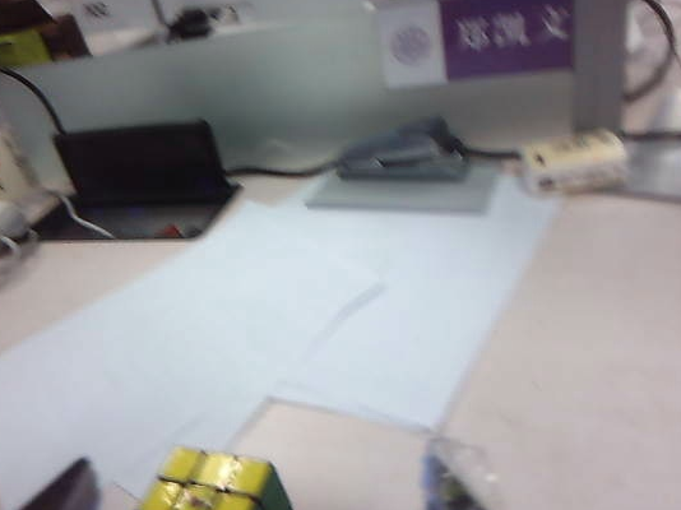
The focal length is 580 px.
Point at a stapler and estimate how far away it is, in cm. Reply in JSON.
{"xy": [422, 152], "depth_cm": 56.9}
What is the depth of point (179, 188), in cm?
69.9
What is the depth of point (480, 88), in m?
0.557
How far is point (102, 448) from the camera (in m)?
0.390
